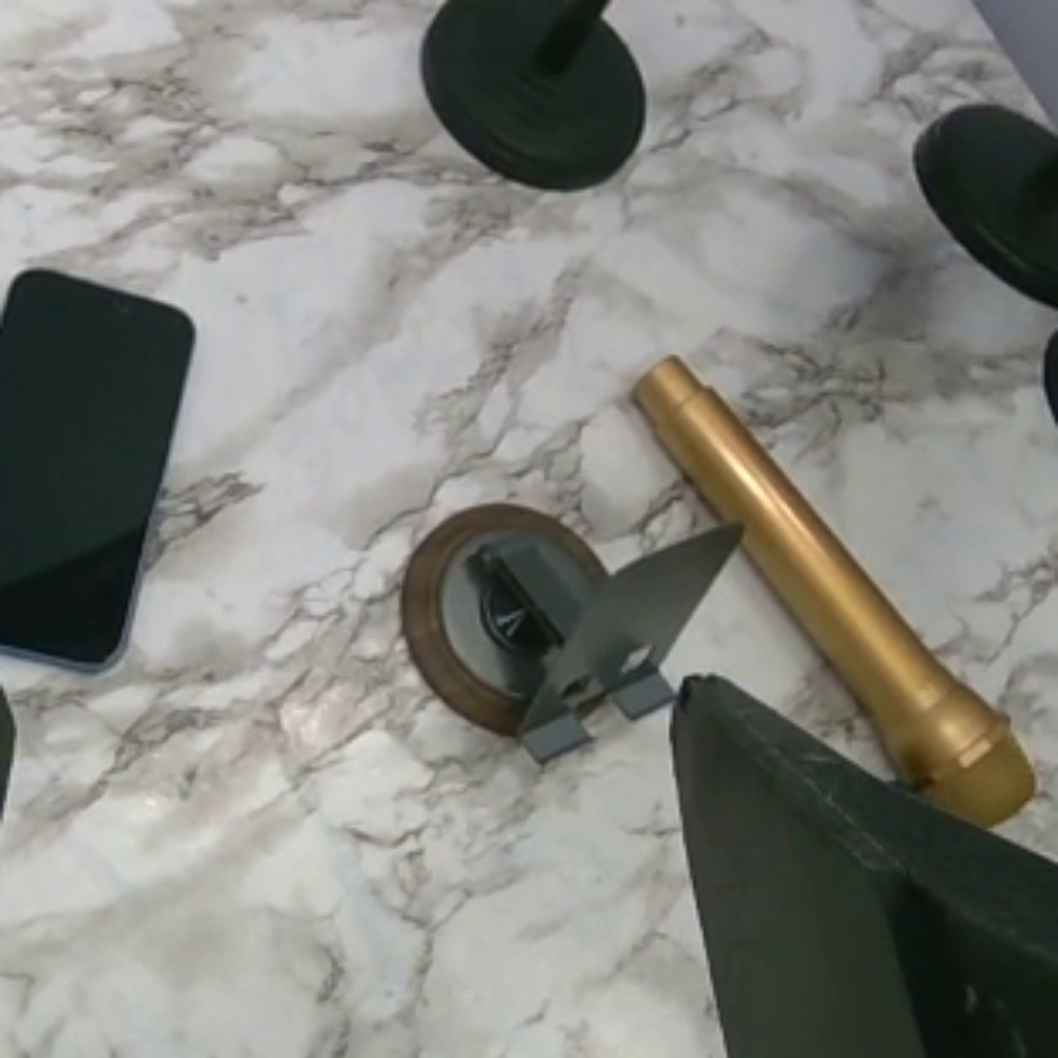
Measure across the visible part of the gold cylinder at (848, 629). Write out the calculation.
True size ≈ 22.9 cm
Edge pixels: (636, 392), (1012, 813)
Size in the image = √((1012 - 636)² + (813 - 392)²) = 564 px
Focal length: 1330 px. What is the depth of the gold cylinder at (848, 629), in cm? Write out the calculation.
Distance from the camera = focal length · true size / size in the image = 1330 · 22.9 / 564 = 54.0 cm
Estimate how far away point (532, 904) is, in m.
0.48
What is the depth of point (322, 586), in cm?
50.1
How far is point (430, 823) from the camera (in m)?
0.48
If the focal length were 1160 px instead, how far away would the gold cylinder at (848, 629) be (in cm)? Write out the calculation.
Distance from the camera = focal length · true size / size in the image = 1160 · 22.9 / 564 = 47.1 cm
